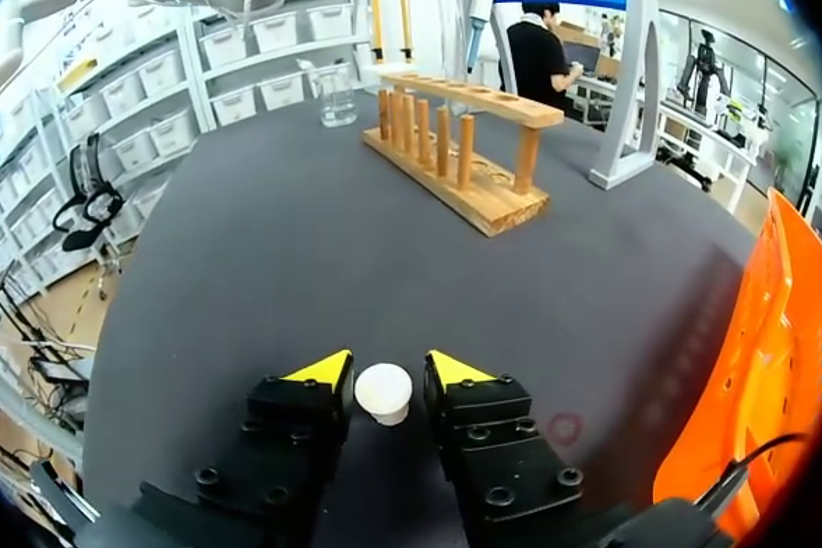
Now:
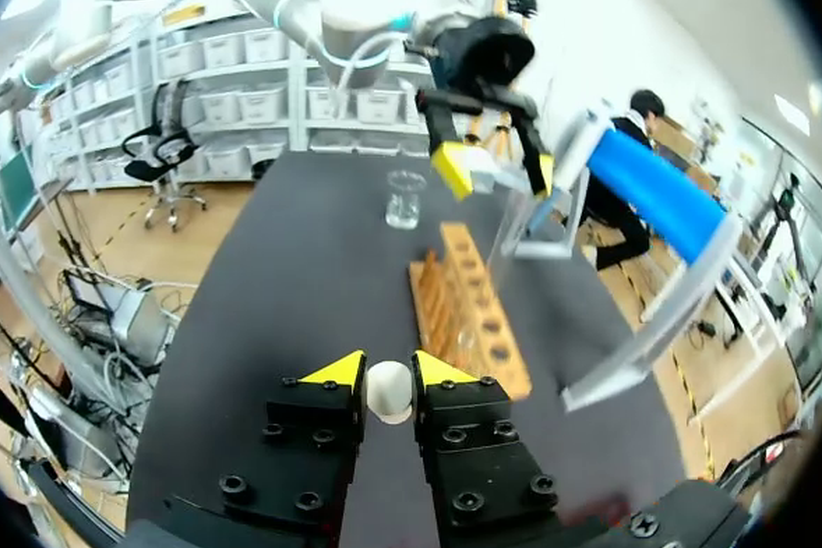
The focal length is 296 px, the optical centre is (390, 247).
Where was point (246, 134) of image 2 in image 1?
[166, 170]
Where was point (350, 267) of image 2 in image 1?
[301, 157]
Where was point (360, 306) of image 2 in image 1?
[325, 174]
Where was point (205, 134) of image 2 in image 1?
[128, 185]
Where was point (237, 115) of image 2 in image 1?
[153, 151]
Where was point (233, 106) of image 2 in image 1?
[146, 144]
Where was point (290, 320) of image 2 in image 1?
[247, 212]
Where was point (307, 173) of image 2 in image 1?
[232, 131]
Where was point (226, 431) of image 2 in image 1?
[187, 364]
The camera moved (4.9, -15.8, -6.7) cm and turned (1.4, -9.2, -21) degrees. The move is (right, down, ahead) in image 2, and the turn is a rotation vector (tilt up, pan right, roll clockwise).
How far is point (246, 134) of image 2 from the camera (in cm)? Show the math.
Match in image 1: (166, 170)
Lens distortion: too large to triangulate
Depth by eye ≈ 203.4 cm
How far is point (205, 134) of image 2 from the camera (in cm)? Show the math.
Match in image 1: (128, 185)
Lens distortion: too large to triangulate
Depth by eye ≈ 197.8 cm
